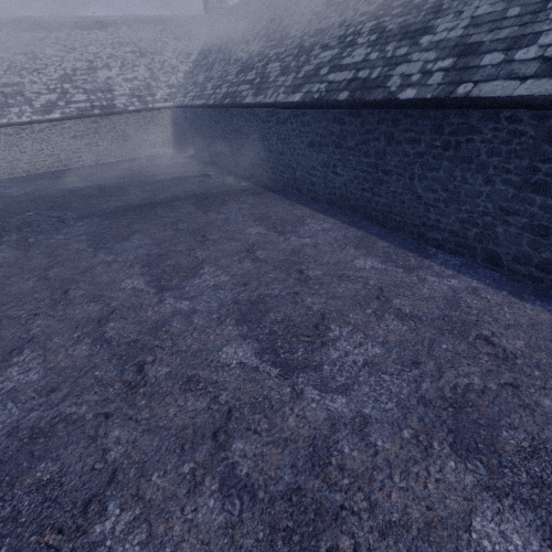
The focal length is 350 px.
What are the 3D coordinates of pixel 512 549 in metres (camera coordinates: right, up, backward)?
(1.79, -2.05, -2.84)

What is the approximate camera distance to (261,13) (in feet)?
58.3

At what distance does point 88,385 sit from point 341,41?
1040 cm

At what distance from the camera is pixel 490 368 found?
4376 mm

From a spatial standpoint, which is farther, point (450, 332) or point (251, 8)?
point (251, 8)

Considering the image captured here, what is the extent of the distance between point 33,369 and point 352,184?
7574 millimetres

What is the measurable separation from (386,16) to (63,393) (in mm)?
10542

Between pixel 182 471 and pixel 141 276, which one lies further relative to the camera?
pixel 141 276

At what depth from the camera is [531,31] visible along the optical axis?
16.9 feet

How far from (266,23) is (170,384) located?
58.2 ft

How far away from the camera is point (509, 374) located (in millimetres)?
4261

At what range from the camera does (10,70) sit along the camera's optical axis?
67.2ft

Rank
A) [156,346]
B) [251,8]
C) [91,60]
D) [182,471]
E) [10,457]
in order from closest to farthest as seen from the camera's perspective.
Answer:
[182,471] → [10,457] → [156,346] → [251,8] → [91,60]

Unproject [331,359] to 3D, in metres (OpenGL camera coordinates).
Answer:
(0.74, -1.08, -4.78)

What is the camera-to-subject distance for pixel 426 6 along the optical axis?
738 cm

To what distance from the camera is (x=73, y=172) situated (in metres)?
19.7

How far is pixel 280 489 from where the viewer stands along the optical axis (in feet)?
11.1

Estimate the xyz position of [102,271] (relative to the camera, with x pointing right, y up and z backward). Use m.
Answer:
(-3.84, 0.14, -7.87)

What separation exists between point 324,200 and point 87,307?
680cm

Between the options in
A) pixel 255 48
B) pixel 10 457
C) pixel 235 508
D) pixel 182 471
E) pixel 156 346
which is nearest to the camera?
pixel 235 508

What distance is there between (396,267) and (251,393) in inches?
151

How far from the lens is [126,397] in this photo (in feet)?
14.9

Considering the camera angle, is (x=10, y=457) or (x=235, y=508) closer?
(x=235, y=508)
